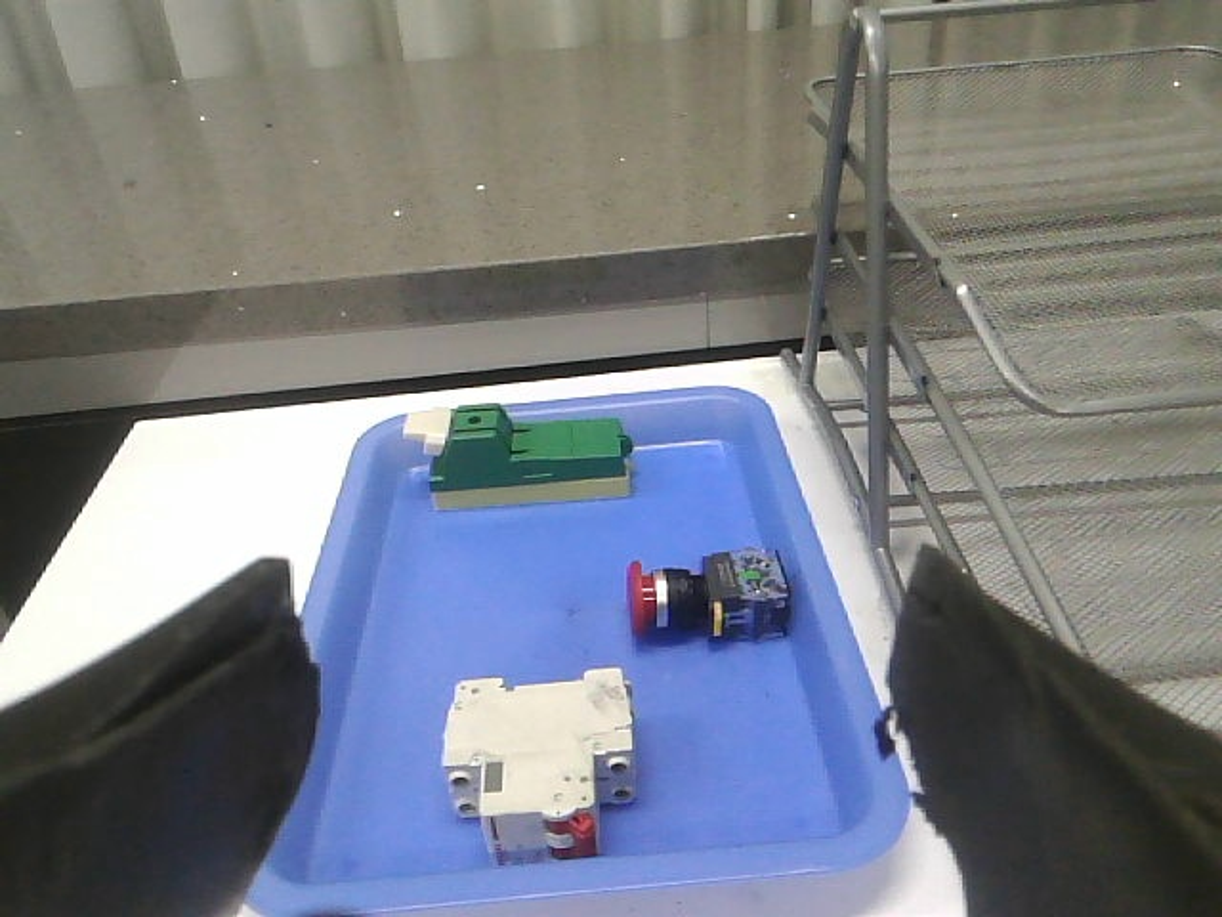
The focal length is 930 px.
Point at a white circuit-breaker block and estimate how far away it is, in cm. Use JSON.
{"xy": [537, 753], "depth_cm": 36.9}
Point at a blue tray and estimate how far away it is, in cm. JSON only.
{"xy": [766, 782], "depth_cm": 39.4}
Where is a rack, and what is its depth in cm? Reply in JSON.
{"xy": [1041, 381], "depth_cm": 35.5}
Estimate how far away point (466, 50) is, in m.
1.133
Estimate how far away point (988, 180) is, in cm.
52.4
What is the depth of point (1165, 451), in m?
0.541
